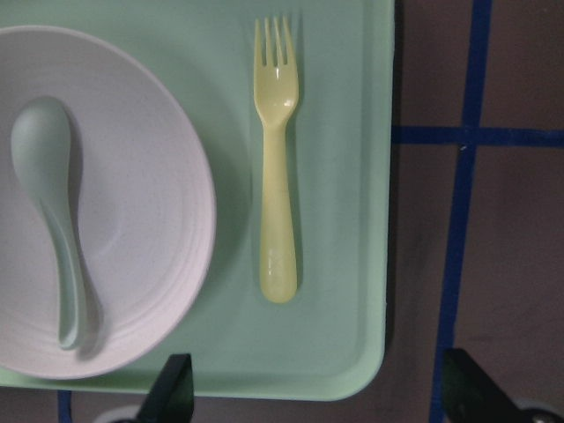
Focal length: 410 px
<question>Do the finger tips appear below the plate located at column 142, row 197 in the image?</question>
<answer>yes</answer>
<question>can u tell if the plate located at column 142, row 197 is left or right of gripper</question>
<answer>left</answer>
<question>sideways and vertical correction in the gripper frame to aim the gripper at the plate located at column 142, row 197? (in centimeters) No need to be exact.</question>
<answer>left: 10 cm, up: 6 cm</answer>
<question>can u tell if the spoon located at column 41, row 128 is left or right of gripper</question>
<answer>left</answer>
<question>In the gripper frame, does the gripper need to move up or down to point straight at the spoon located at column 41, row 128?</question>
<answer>up</answer>
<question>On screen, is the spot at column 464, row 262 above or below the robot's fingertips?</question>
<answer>above</answer>
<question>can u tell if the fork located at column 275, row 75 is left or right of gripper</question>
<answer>left</answer>
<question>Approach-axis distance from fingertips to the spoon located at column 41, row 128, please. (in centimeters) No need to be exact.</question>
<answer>approximately 7 cm</answer>
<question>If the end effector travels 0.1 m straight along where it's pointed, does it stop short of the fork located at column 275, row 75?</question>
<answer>no</answer>
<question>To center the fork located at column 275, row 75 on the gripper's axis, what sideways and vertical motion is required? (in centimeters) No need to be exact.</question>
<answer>left: 2 cm, up: 13 cm</answer>
